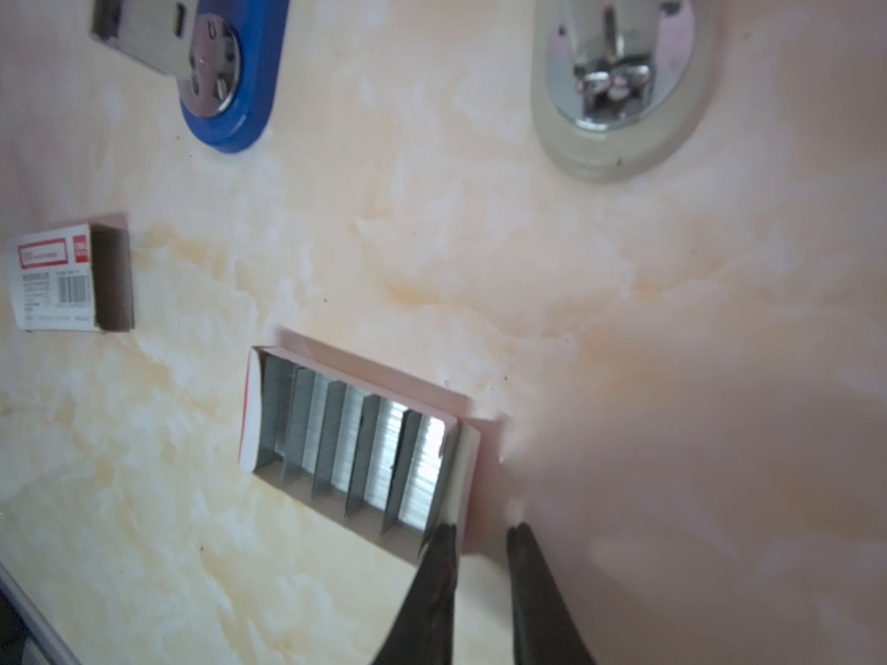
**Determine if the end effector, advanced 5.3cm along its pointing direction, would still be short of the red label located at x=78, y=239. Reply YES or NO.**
YES

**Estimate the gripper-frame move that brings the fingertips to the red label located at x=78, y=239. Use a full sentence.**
The hand-frame displacement from the fingertips to the red label located at x=78, y=239 is 15.7cm to the left, 5.2cm up and 8.8cm forward.

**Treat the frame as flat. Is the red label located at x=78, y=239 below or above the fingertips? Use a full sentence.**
The red label located at x=78, y=239 appears above the fingertips in the frame.

